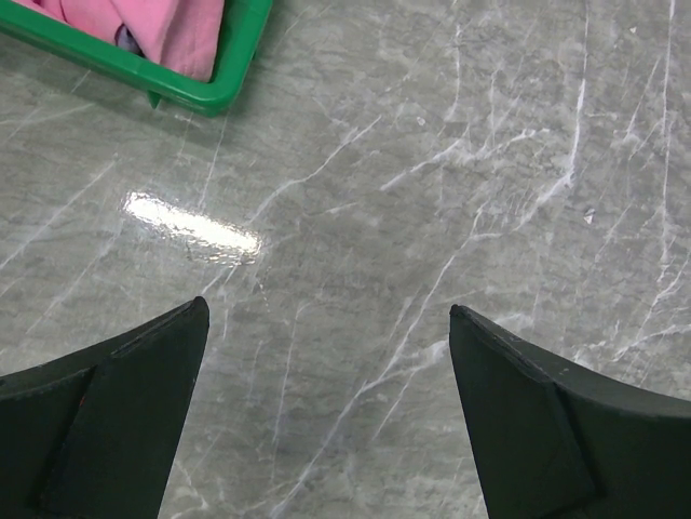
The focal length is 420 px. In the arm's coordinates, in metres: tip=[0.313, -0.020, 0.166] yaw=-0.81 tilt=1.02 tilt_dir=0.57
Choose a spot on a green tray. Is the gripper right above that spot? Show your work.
Green tray: at (245, 16)
Spot straight below the gripper: (273, 310)
Gap right in the picture ~ -0.029 m
Gap up in the picture ~ 0.168 m
Picture right, in the arm's axes = (cos(yaw), sin(yaw)) = (cos(-0.81), sin(-0.81)) = (0.689, -0.724)
Picture up, in the arm's axes = (-sin(yaw), cos(yaw)) = (0.724, 0.689)
Move = gap right * picture right + gap up * picture up = -0.029 * (0.689, -0.724) + 0.168 * (0.724, 0.689) = (0.102, 0.137) m
New position = tip + move = (0.313, -0.020) + (0.102, 0.137) = (0.415, 0.117) m
Distance to move = sqrt(0.102**2 + 0.137**2) = 0.171 m
Lined up (within 0.02 m)? 0.171 >= 0.02, so no
